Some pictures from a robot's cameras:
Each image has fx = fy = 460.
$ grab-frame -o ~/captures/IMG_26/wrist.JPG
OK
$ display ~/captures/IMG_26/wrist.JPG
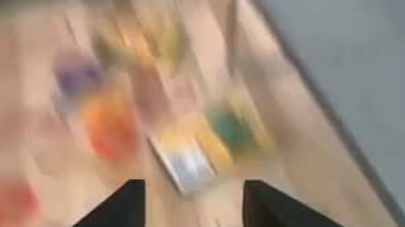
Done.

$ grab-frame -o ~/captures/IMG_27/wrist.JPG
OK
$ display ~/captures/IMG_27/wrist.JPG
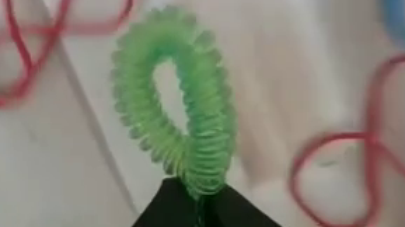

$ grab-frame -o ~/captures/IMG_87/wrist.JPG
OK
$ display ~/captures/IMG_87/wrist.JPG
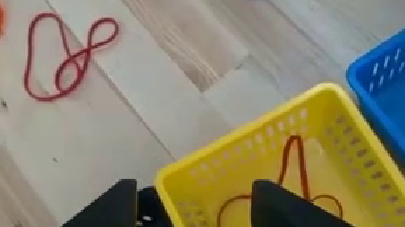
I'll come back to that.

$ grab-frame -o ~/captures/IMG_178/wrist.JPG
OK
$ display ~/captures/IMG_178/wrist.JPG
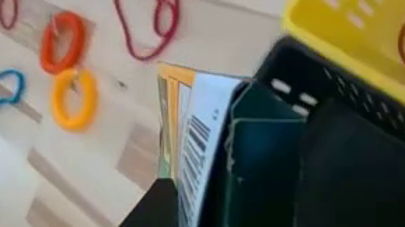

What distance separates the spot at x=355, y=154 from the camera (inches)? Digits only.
9.2
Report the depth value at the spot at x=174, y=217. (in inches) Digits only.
3.2
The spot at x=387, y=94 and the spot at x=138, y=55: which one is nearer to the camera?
spot at x=387, y=94
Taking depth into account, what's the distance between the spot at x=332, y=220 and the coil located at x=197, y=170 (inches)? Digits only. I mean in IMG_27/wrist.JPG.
3.9
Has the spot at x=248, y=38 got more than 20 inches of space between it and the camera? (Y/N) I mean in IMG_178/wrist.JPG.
N
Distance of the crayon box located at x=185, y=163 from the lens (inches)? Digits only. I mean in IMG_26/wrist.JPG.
18.1
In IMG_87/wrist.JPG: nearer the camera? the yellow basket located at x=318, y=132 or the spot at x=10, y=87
yellow basket located at x=318, y=132
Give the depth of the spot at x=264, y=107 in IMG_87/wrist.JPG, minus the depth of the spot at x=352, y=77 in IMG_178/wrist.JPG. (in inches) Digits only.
4.9
